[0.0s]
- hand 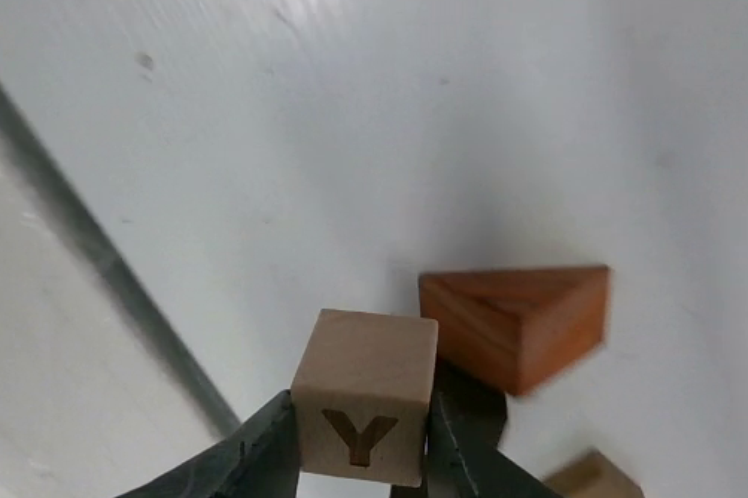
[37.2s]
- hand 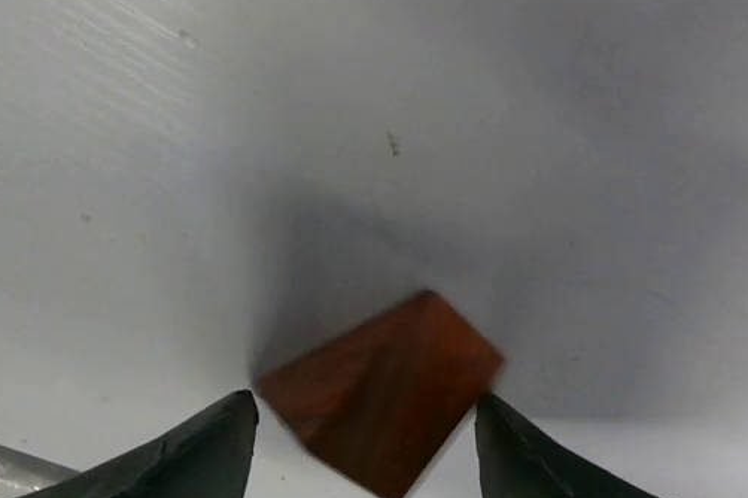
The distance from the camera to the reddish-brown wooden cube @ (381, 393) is 125 mm.
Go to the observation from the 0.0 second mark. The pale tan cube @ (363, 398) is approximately 30 mm in width.
